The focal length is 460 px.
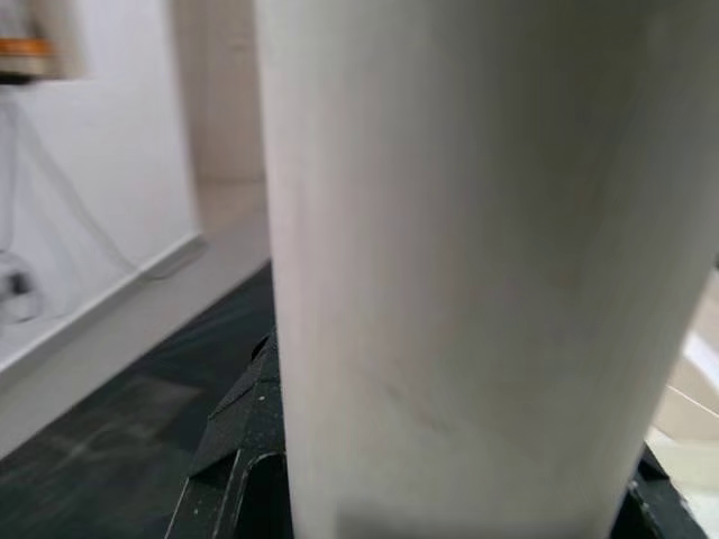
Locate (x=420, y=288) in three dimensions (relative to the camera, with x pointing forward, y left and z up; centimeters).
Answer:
(4.6, -0.6, -0.2)

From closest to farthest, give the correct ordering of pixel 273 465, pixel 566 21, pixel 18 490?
pixel 566 21 < pixel 273 465 < pixel 18 490

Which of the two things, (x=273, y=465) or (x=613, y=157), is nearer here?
(x=613, y=157)

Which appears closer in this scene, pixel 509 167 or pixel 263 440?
pixel 509 167

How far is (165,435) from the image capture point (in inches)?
11.60

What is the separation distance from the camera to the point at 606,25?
0.122 ft

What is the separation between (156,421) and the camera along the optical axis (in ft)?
1.000

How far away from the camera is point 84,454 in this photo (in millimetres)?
279

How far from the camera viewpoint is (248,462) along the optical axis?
0.061 meters

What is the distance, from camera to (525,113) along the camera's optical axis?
3.9 cm

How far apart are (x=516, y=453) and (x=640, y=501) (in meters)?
0.024

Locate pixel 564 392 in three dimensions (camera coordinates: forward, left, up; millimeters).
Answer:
(50, -22, -14)

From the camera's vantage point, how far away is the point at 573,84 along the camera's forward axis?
39 mm

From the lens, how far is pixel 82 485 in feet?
0.856

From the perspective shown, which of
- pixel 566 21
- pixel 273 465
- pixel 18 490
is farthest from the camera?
pixel 18 490

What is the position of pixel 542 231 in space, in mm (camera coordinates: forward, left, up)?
(43, -17, 3)

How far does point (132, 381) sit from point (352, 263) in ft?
1.142

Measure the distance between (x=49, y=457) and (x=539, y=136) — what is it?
0.340 m

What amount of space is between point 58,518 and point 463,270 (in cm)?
29.7

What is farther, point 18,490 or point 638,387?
point 18,490

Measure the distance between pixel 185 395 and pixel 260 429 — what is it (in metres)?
0.294

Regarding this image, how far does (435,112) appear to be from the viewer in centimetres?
4.0

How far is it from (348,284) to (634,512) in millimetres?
51
